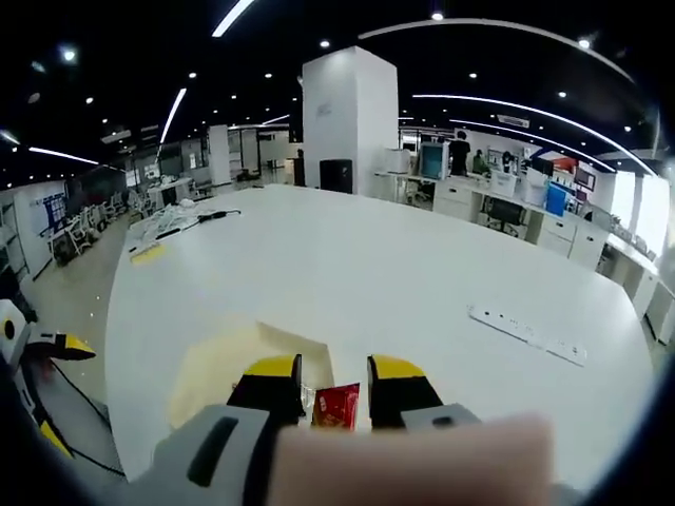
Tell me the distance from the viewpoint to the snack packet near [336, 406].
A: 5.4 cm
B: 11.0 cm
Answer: B: 11.0 cm
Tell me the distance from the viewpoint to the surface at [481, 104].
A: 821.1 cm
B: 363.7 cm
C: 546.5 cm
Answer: B: 363.7 cm
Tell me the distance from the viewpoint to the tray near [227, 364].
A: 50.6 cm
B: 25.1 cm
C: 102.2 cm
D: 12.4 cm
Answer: B: 25.1 cm
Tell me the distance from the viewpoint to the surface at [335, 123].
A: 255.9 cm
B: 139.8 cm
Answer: A: 255.9 cm
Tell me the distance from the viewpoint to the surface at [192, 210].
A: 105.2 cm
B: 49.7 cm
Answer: A: 105.2 cm
